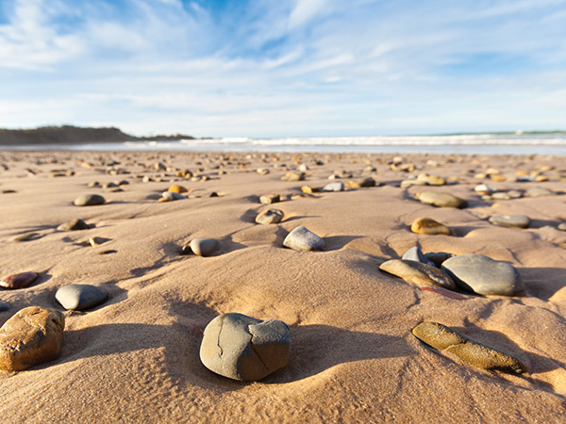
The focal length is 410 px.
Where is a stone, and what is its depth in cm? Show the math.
Position in the image: (466, 349)
Endpoints: (413, 328), (526, 371)
Size in the image = √((526 − 413)² + (371 − 328)²) = 121 px
Physical size ≈ 9.4 cm
Distance = focal length × physical size / size in the image = 410 × 9.4 / 121 = 31.9 cm
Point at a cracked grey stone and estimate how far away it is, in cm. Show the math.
Position in the image: (244, 347)
Endpoints: (200, 346), (290, 347)
Size in the image = √((290 − 200)² + (347 − 346)²) = 90 px
Physical size ≈ 6.7 cm
Distance = focal length × physical size / size in the image = 410 × 6.7 / 90 = 30.5 cm
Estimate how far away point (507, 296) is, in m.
0.419
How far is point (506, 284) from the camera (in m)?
0.423
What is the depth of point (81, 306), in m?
0.387
